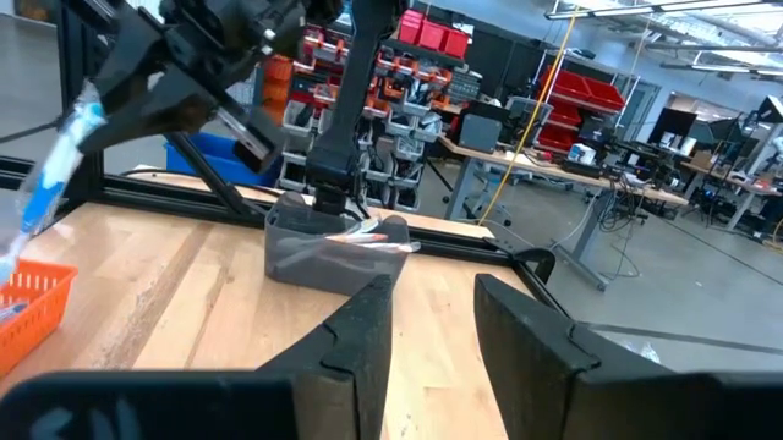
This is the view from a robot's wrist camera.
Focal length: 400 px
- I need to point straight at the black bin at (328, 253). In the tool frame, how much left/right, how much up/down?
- left 98 mm, down 168 mm
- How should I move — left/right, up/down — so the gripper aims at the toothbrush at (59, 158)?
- left 212 mm, up 9 mm
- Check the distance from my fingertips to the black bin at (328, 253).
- 426 mm
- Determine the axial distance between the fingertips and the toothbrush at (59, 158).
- 136 mm
